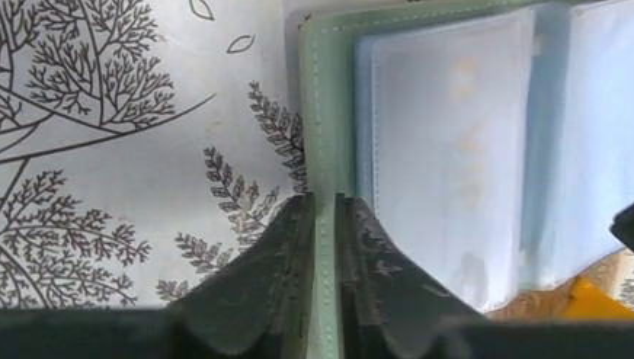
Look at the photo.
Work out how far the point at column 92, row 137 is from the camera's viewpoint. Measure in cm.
12.7 cm
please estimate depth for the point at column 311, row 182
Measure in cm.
15.7 cm
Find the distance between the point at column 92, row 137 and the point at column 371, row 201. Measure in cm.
7.0 cm
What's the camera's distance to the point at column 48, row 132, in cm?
12.3 cm
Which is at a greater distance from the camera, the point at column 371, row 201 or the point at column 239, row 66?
The point at column 371, row 201
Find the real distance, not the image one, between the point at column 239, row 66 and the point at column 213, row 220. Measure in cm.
3.6 cm
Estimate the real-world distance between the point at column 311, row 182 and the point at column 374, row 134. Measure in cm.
2.0 cm
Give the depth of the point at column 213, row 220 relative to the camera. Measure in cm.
14.8 cm
